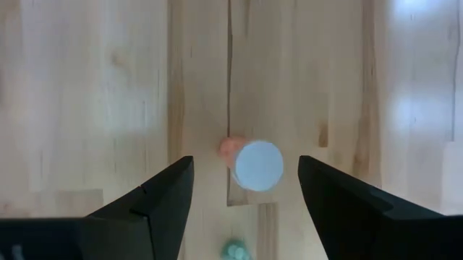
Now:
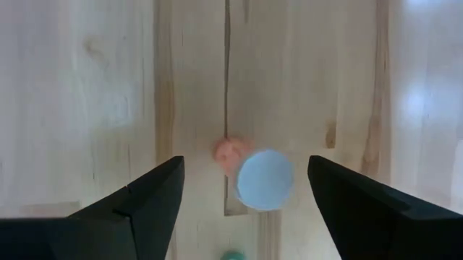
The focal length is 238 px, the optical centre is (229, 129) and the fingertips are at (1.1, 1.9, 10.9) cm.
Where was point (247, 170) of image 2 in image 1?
[244, 158]
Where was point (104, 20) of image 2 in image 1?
[128, 35]
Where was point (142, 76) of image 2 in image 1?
[157, 83]
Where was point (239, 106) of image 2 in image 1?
[239, 108]
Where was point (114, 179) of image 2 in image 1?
[132, 172]
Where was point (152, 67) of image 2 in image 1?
[165, 75]
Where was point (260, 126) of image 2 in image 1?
[258, 126]
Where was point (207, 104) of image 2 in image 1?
[212, 107]
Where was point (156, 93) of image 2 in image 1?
[169, 98]
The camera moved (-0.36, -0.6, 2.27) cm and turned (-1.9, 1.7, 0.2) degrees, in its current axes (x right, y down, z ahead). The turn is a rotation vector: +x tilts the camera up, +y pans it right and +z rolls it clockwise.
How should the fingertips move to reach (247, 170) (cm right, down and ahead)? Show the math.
Match in image 1: (244, 158)
Lens distortion: small
Corrected for the turn = (244, 158) rotated by (1.9, -1.7, -0.2) degrees = (237, 150)
Shift in y = 150 - 170 = -20 px
Pixels from centre = 150 - 129 = 21 px
Depth = (focal length · move down - pixels from centre · move ahead) / shift = (238 · (-0.6) - 21 · 2.27) / (-20) = (-142.8 - 47.67) / (-20) = -190.47 / (-20) = 9.5 cm
Right of the camera = (x - centre x) · depth / focal length = (247 - 229) · 9.5 / 238 = 0.7 cm
Down from the camera = (y - centre y) · depth / focal length = (170 - 129) · 9.5 / 238 = 1.6 cm
Offset = (right, down, depth) - fingertips = (0.7, 1.6, 9.5) - (1.1, 1.9, 10.9) = (-0.4, -0.3, -1.4) cm
Would the fingertips close on that exact spot? yes
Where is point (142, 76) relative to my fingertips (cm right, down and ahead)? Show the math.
Match in image 1: (157, 83)
Lens distortion: small
Corrected for the turn = (157, 83) rotated by (1.9, -1.7, -0.2) degrees = (149, 75)
Shift in x = 149 - 142 = 7 px, too small to triangulate
Depth ≈ 14.2 cm
Right of the camera = (x - centre x) · depth / focal length = (142 - 229) · 14.2 / 238 = -5.2 cm
Down from the camera = (y - centre y) · depth / focal length = (76 - 129) · 14.2 / 238 = -3.2 cm
Offset = (right, down, depth) - fingertips = (-5.2, -3.2, 14.2) - (1.1, 1.9, 10.9) = (-6.3, -5.1, 3.3) cm
Would the fingertips close on that exact spot? no
